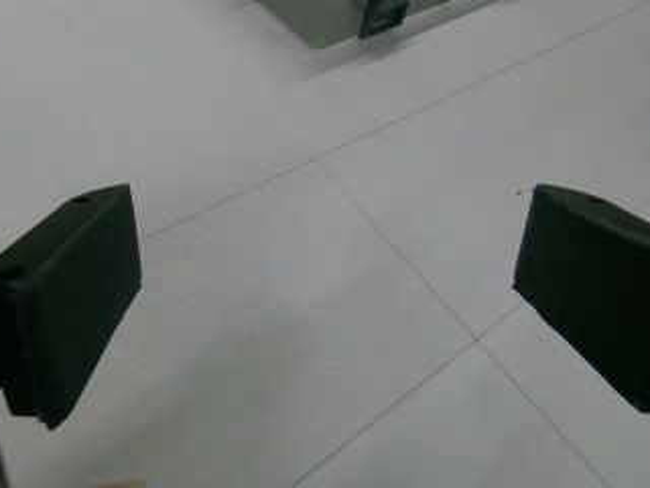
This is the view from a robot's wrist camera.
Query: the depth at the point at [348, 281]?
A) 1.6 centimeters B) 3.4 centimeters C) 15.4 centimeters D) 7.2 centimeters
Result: C
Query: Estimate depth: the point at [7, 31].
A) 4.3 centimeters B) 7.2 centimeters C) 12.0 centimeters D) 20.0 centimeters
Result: D
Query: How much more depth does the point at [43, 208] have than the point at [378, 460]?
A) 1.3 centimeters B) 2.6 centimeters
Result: B
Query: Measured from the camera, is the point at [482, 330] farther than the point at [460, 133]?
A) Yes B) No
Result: B
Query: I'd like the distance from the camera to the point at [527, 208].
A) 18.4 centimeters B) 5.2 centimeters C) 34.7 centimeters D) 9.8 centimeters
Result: A
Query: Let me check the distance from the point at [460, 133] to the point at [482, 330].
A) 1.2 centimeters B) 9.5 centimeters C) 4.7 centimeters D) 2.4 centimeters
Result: B
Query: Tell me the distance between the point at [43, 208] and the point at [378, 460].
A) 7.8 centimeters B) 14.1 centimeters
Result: B
